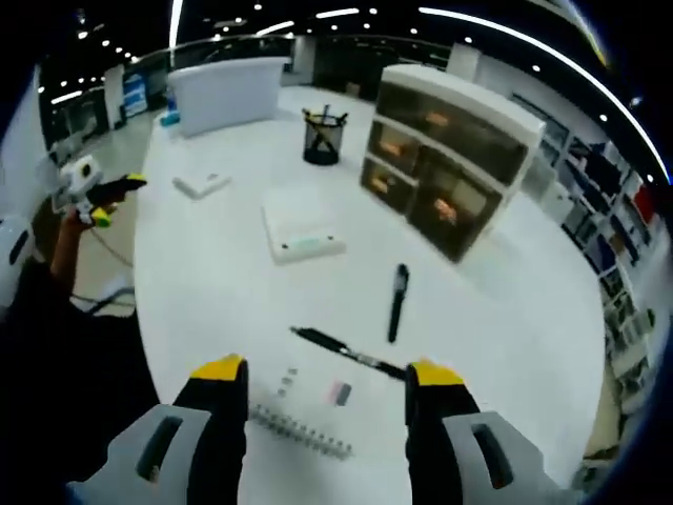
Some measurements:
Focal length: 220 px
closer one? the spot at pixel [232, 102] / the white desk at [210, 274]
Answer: white desk at [210, 274]
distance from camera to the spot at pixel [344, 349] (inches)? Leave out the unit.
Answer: 7.9
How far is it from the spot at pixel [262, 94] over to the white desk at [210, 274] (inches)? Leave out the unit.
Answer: 26.5
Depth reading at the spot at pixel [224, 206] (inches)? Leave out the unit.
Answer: 12.8
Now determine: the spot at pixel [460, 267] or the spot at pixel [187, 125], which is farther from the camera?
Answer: spot at pixel [187, 125]
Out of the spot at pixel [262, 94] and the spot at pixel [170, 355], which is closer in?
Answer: spot at pixel [170, 355]
